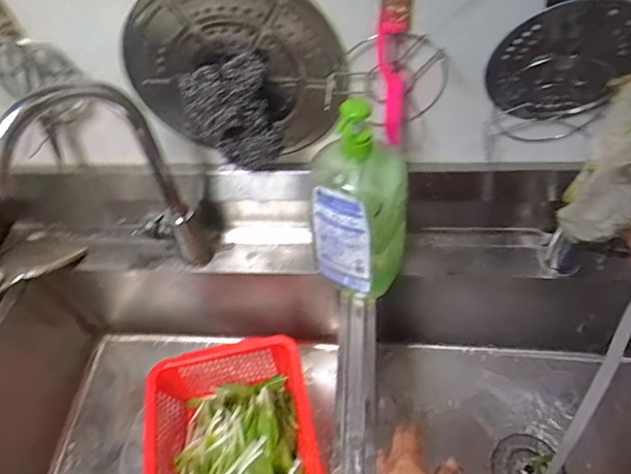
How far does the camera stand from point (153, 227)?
740 mm

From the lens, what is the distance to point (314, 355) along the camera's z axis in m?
0.904

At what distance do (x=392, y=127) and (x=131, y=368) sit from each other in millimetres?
673

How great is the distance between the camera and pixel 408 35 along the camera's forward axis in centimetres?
52.7

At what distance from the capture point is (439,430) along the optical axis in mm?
843

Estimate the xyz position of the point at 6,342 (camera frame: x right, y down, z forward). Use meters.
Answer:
(-0.498, 0.169, 0.789)

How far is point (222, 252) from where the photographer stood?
2.569 ft

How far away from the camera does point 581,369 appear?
0.843m

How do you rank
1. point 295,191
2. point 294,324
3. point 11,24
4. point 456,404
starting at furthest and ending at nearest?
point 294,324 > point 456,404 > point 295,191 > point 11,24

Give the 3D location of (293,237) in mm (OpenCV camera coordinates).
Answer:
(-36, 1, 802)

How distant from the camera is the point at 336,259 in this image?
653 mm

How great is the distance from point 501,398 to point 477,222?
32.2 centimetres

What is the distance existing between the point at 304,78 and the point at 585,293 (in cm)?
50.8

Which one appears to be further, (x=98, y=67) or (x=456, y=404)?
(x=456, y=404)

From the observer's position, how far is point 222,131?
60.1cm

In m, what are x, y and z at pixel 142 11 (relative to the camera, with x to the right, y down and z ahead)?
(-0.194, -0.252, 0.548)

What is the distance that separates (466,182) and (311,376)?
0.446 m

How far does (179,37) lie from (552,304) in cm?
65.0

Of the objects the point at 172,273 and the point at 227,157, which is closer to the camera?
the point at 227,157

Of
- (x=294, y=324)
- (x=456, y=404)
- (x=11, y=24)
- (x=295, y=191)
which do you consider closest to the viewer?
(x=11, y=24)

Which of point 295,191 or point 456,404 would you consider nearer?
point 295,191

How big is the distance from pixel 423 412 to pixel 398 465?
0.393 meters

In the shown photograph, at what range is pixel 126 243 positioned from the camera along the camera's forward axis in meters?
0.807
